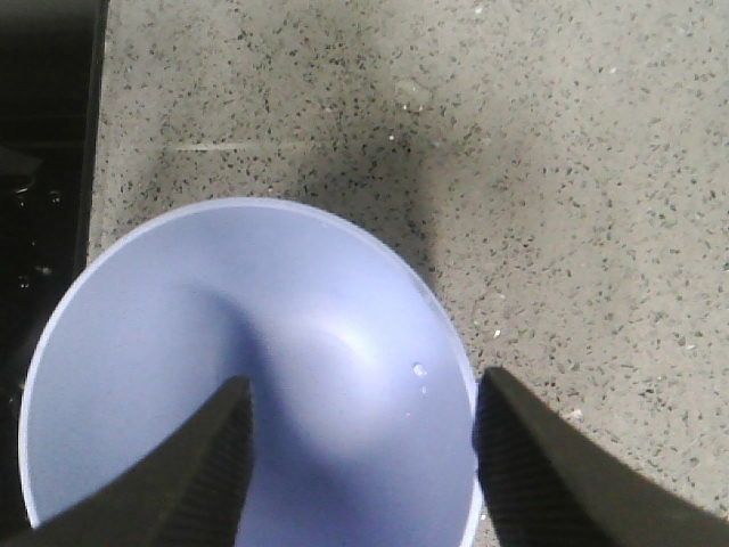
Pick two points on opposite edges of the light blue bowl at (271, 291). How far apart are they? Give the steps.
Real size ≈ 14.1 cm
Opposite edges: (30, 372), (471, 372)
Apparent size = 471 - 30 = 441 px
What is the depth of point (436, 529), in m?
0.173
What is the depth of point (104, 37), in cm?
27.8
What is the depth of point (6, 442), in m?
0.257
